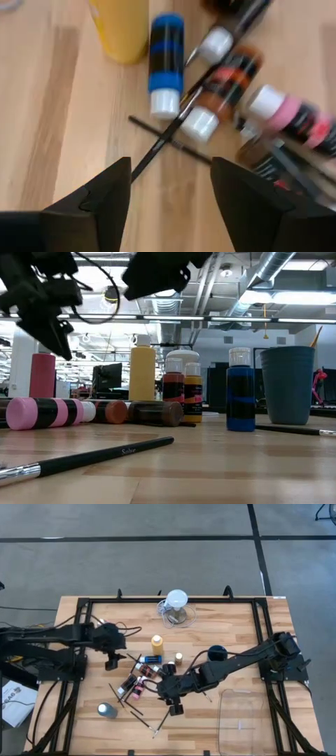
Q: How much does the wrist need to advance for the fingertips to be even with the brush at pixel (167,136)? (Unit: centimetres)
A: 10.1 centimetres
